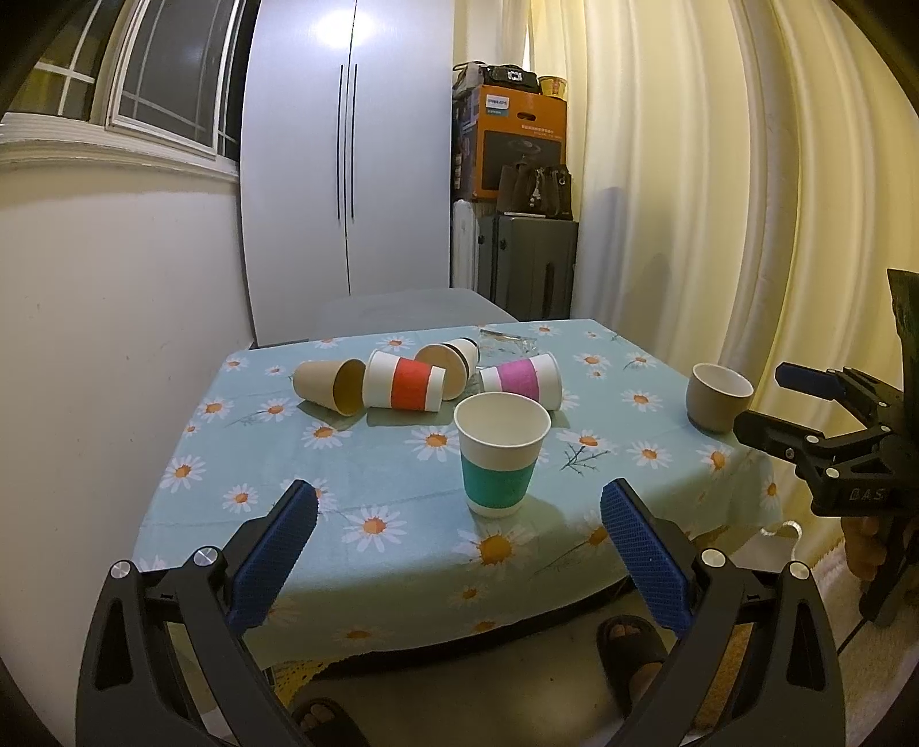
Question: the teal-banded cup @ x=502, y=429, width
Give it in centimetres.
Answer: 6.1

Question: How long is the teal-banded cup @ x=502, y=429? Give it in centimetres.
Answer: 10.3

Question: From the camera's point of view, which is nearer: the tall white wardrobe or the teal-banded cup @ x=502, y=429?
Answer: teal-banded cup

